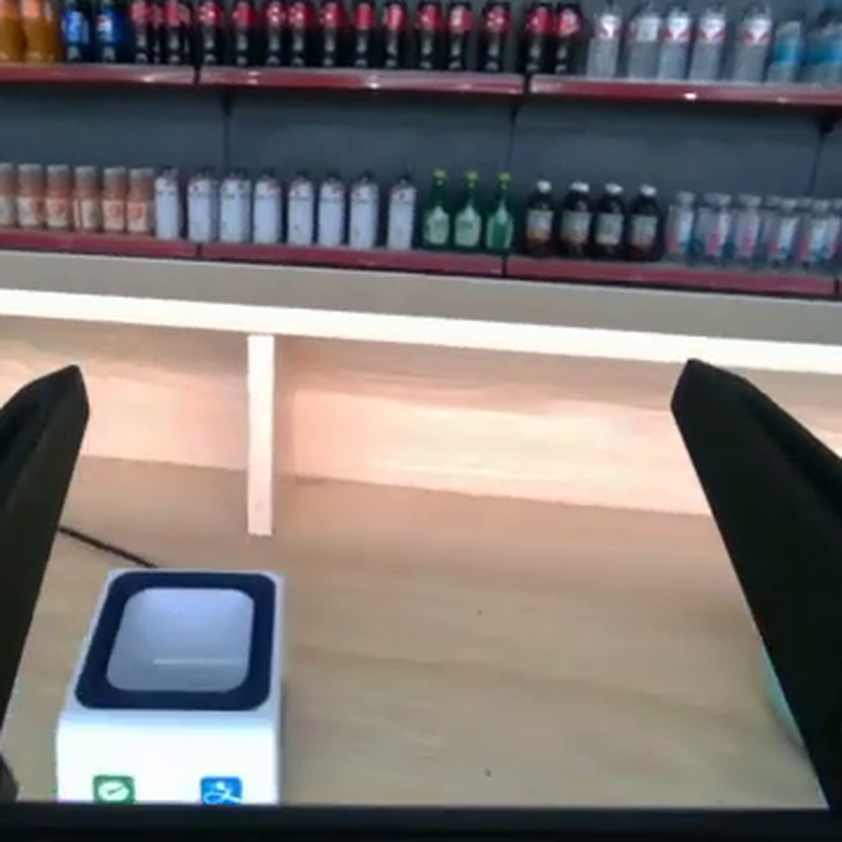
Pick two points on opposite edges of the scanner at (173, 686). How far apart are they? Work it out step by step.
True size ~ 7.6 cm
Endpoints: (71, 686), (279, 686)
Size in the image = 279 - 71 = 208 px
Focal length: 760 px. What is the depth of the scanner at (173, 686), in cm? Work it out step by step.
Depth = focal length * true size / size in the image = 760 * 7.6 / 208 = 27.8 cm
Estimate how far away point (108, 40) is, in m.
1.983
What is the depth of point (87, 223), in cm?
211.5
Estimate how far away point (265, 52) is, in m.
1.966
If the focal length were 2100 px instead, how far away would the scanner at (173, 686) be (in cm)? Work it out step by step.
Depth = focal length * true size / size in the image = 2100 * 7.6 / 208 = 76.7 cm
